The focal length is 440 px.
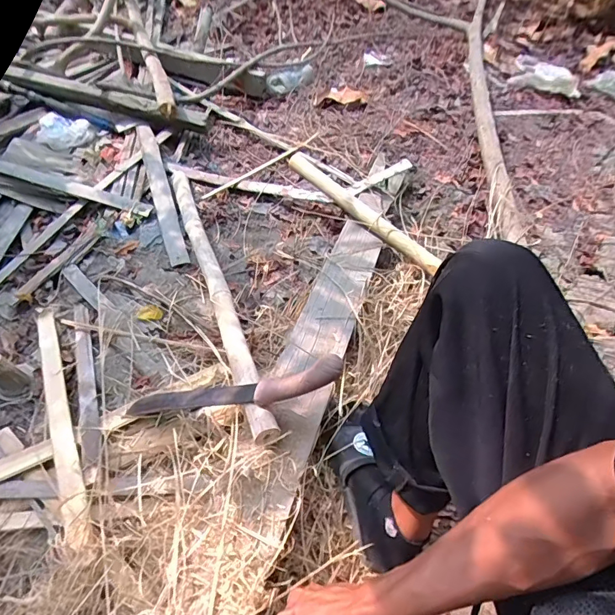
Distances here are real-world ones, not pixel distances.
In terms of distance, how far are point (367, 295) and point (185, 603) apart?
0.56 meters

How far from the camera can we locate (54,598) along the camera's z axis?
53.6 cm

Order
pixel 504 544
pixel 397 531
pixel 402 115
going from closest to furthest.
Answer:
pixel 504 544 → pixel 397 531 → pixel 402 115

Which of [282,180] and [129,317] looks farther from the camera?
[282,180]

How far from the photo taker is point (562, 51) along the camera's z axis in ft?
5.18

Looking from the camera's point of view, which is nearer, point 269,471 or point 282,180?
point 269,471

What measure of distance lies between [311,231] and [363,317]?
0.36 meters

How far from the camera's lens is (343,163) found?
1.27 m

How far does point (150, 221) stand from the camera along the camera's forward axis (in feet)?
3.63

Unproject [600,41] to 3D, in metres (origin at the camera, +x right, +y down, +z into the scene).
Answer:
(0.978, -0.888, 1.459)

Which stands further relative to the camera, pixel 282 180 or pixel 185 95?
pixel 185 95

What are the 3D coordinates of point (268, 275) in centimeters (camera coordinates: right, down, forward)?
(-9.1, -7.4, 102.1)

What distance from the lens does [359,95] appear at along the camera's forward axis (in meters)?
1.61

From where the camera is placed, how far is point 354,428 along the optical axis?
702 millimetres

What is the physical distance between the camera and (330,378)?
0.57m

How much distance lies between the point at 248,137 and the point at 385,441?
1.20 metres

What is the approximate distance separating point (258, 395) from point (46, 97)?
137.3 centimetres

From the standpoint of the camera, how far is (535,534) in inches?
12.49

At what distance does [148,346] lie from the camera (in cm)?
86.1

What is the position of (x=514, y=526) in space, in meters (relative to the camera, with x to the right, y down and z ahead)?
(0.154, 0.164, 0.326)

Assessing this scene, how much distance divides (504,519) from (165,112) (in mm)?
1238

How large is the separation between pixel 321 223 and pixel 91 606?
2.854ft

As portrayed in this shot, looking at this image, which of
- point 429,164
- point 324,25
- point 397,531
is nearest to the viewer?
point 397,531
